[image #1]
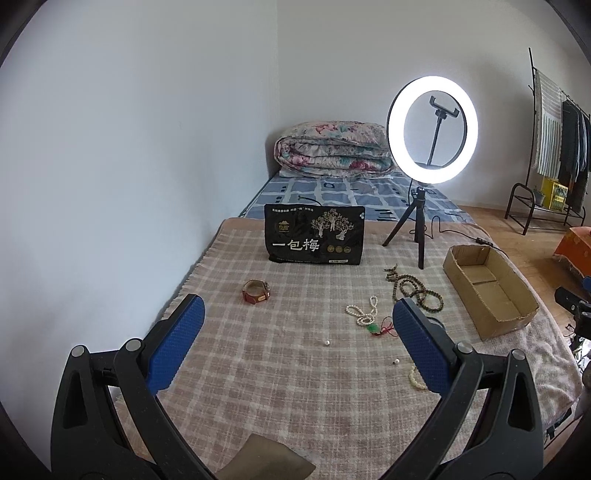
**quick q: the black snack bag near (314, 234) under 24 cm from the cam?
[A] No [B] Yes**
[A]

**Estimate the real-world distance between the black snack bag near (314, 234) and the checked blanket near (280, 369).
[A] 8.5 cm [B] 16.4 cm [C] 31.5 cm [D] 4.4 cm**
[C]

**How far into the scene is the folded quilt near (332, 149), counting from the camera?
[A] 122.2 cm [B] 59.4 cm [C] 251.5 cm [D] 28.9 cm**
[A]

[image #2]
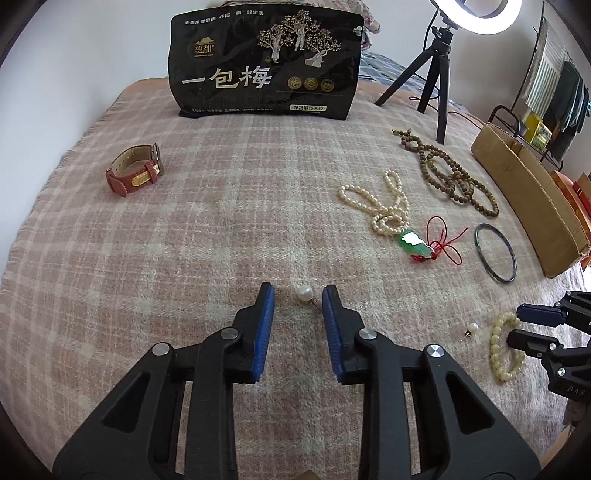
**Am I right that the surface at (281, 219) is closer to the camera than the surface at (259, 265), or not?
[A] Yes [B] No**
[B]

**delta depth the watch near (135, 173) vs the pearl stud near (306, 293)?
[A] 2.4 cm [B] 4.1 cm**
[A]

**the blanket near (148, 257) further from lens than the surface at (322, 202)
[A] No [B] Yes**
[A]

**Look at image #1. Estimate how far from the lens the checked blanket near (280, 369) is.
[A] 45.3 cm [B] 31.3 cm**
[B]

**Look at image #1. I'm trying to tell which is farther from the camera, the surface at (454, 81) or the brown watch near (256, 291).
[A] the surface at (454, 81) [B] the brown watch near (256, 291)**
[A]

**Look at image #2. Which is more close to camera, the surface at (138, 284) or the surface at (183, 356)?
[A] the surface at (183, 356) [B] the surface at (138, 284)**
[A]

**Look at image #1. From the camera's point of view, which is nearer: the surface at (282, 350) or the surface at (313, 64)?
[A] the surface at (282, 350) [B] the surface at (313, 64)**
[A]

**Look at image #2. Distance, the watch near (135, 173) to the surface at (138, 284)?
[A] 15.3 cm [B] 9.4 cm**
[B]

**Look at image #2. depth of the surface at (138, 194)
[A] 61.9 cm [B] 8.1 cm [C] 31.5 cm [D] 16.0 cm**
[D]

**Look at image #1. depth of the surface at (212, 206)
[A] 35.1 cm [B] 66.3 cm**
[B]

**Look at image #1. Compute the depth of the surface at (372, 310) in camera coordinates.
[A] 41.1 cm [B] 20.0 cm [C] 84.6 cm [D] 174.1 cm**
[A]

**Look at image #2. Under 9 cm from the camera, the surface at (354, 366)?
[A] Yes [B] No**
[A]

